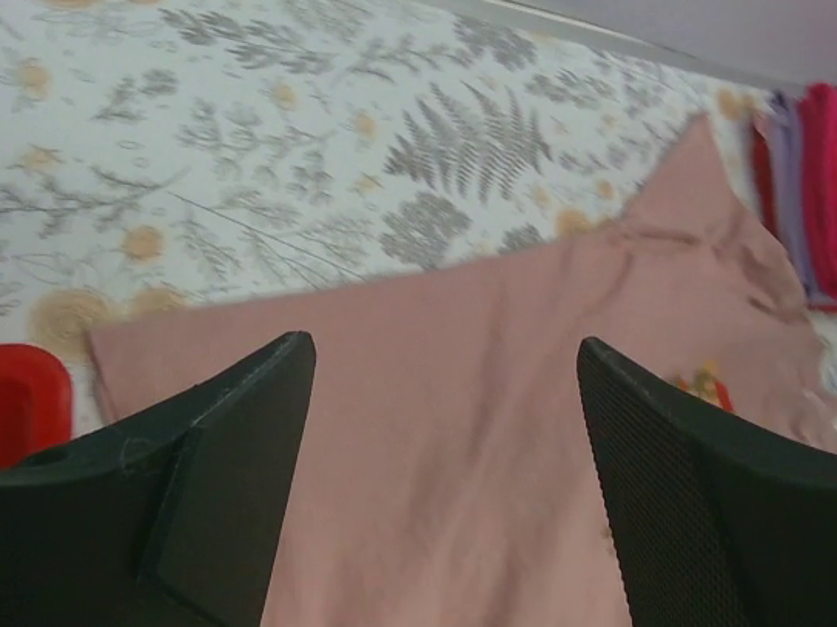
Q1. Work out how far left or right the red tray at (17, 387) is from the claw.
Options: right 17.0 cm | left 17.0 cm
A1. left 17.0 cm

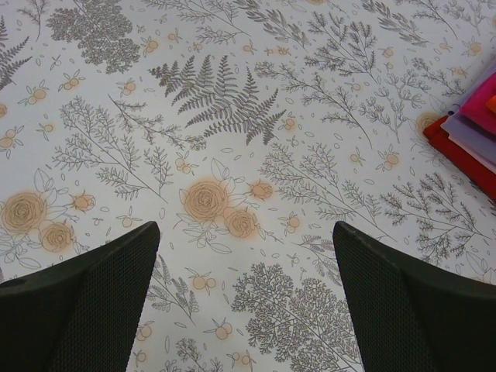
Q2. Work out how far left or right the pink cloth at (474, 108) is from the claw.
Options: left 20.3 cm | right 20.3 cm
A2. right 20.3 cm

